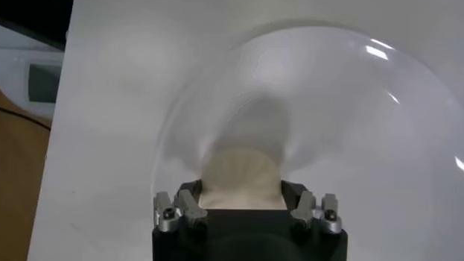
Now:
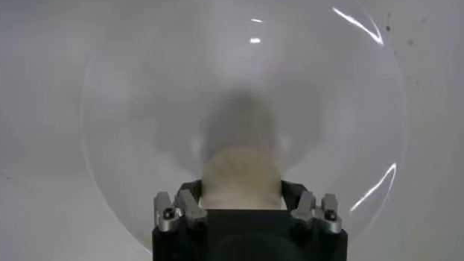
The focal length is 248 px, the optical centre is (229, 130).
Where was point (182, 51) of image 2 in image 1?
[251, 120]
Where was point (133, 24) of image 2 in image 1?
[207, 93]
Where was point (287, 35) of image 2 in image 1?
[359, 110]
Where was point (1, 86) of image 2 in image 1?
[82, 141]
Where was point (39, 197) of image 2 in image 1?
[105, 251]
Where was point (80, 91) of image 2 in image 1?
[150, 151]
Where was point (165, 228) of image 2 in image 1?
on the gripper
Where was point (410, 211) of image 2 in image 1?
out of view
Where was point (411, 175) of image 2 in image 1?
out of view
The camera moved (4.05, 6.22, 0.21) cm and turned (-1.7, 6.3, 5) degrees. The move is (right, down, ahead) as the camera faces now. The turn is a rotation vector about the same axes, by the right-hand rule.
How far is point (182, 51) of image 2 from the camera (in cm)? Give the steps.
In image 1: (251, 120)
Lens distortion: small
Without the rotation = (251, 120) rotated by (1.7, -6.3, -5) degrees = (222, 112)
Shift in y = 112 - 51 = 61 px
Pixels from centre = 112 - 130 = -18 px
Depth = (focal length · move down - pixels from centre · move ahead) / shift = (248 · 6.22 - (-18) · 0.21) / 61 = (1542.56 - (-3.78)) / 61 = 1546.34 / 61 = 25.3 cm
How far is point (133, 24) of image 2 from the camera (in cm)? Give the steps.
In image 1: (207, 93)
Lens distortion: small
Without the rotation = (207, 93) rotated by (1.7, -6.3, -5) degrees = (175, 88)
Shift in y = 88 - 24 = 64 px
Pixels from centre = 88 - 130 = -42 px
Depth = (focal length · move down - pixels from centre · move ahead) / shift = (248 · 6.22 - (-42) · 0.21) / 64 = (1542.56 - (-8.82)) / 64 = 1551.38 / 64 = 24.2 cm
